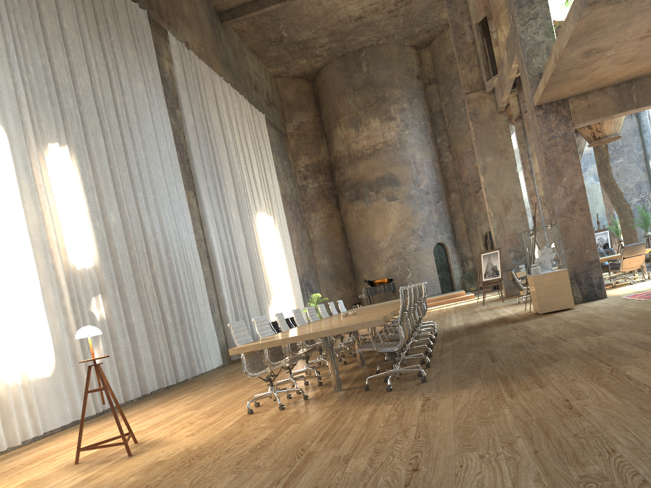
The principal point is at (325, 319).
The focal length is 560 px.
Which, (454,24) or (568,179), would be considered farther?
(454,24)

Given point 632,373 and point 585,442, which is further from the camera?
point 632,373

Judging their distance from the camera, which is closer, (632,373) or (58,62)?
(632,373)

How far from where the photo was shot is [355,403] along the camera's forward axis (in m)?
5.43

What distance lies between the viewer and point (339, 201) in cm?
2667

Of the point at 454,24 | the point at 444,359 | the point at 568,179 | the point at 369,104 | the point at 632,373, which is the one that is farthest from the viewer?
the point at 369,104

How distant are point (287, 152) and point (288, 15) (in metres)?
5.85

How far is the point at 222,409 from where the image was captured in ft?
22.6

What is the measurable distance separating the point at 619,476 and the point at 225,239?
44.7 feet

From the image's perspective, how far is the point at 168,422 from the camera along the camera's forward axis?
680 cm

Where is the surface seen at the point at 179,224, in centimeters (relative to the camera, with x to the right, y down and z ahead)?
(-333, -217, 1275)

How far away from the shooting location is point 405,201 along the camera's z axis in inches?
965

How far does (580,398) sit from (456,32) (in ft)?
55.0

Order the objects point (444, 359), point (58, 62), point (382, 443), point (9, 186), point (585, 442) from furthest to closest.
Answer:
point (58, 62) > point (9, 186) > point (444, 359) > point (382, 443) > point (585, 442)

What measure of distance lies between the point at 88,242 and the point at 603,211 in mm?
22508

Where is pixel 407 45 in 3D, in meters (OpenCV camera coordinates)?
(3.65, -12.25, 24.96)

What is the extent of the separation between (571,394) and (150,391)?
8.02 metres

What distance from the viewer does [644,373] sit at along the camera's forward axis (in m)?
4.21

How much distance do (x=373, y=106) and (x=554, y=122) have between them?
1511cm

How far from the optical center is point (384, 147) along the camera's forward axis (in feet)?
80.3

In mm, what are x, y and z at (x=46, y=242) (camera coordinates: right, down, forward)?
(-4199, -1162, 8416)

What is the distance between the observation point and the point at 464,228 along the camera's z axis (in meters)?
25.9

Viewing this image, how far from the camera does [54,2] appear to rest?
9.72 metres
